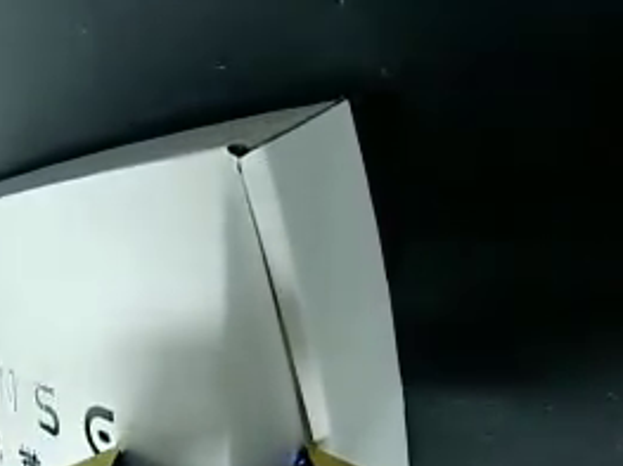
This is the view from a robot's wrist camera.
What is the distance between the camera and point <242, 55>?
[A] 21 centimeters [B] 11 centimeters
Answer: B
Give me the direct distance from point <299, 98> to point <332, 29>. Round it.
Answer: 2 centimeters
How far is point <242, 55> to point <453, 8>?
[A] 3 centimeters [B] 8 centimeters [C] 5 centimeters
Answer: C
